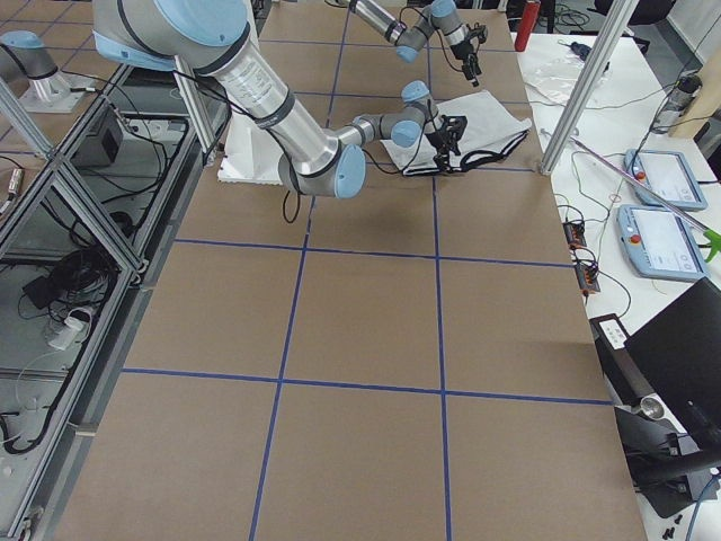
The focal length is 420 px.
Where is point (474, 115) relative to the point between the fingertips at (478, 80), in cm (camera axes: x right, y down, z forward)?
-0.7, 12.6, 2.3
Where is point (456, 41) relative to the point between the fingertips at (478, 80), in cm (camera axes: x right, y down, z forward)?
-11.1, -8.7, -12.1
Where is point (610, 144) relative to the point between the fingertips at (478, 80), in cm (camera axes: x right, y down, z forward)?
56.7, 21.9, 9.8
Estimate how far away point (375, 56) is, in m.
1.876
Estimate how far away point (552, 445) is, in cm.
93.8
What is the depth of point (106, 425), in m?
0.960
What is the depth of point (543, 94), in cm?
187.7
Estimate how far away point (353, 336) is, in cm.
109.0
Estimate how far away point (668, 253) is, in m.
1.354
